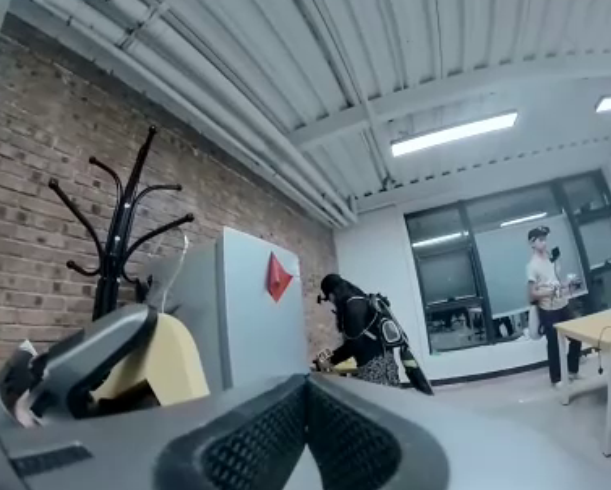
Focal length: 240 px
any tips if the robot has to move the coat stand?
Grip it by the central pole rather than the curved hooks, and keep it upright so it doesn't tip.
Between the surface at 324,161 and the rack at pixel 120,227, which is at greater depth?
the surface at 324,161
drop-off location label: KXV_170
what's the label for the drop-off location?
The drop-off location label is KXV_170.
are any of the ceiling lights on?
Yes, there are lit light panels on the ceiling.
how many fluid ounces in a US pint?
16 US fluid ounces
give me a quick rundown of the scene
It's an indoor workspace with a brick wall on the left, exposed pipes overhead and dark-framed windows at the back. One person in dark clothes with a backpack leans over near a pale cabinet-like unit, and another in a light top stands by a table on the right. A black coat stand is on the left, and the gripper fills the bottom of the view.
